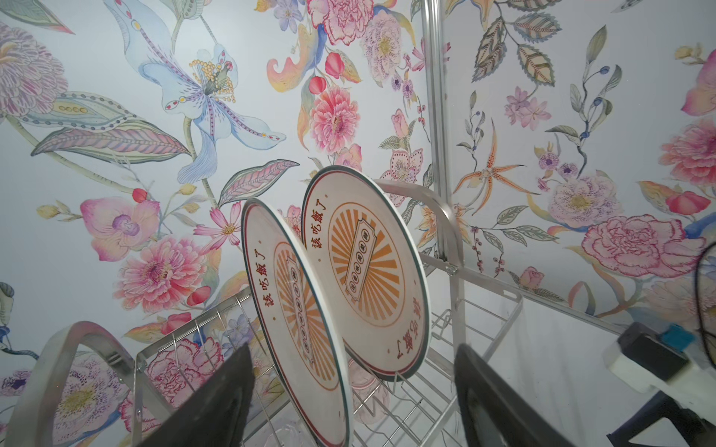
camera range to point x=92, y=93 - 32 cm.
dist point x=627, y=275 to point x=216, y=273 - 82 cm.
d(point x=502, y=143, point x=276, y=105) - 53 cm.
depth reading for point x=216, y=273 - 45 cm.
